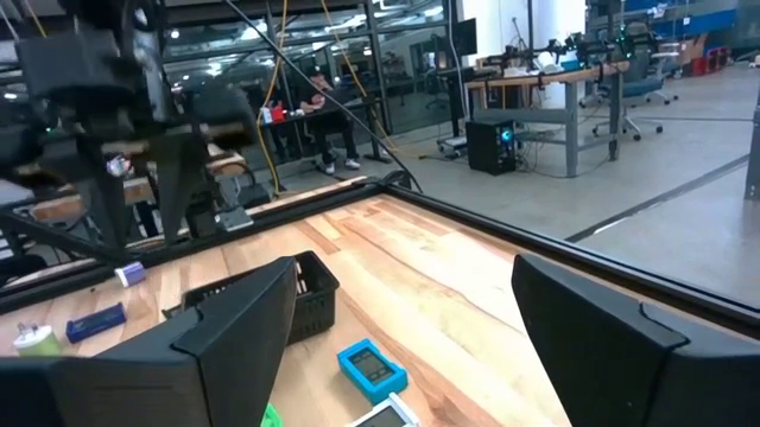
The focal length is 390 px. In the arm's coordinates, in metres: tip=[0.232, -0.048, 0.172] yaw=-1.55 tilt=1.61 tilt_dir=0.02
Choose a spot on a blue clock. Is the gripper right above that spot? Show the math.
Blue clock: pixel (378, 377)
Spot straight below the gripper: below the picture
Gap right in the picture ≈ -0.048 m
Gap up in the picture ≈ 0.163 m
Picture right, in the arm's axes = (cos(yaw), sin(yaw)) = (cos(-1.55), sin(-1.55)) = (0.021, -1.000)
Picture up, in the arm's axes = (-sin(yaw), cos(yaw)) = (1.000, 0.021)
Move = gap right × picture right + gap up × picture up = -0.048 × (0.021, -1.000) + 0.163 × (1.000, 0.021) = (0.162, 0.051) m
New position = tip + move = (0.232, -0.048) + (0.162, 0.051) = (0.394, 0.003) m
Length of the move = √(0.162² + 0.051²) = 0.170 m
Lined up (within 0.02 m)? 0.170 ≥ 0.02, so no
